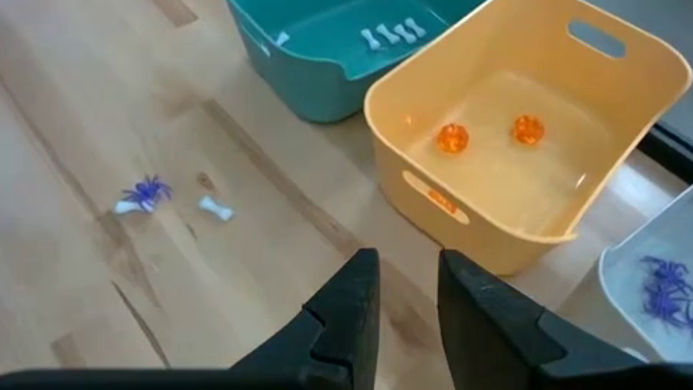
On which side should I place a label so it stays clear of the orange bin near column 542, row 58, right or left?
Left.
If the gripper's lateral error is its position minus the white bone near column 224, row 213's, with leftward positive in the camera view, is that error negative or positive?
Negative.
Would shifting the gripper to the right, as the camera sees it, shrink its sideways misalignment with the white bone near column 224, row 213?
No.
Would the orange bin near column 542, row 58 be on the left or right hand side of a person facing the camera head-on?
Left.
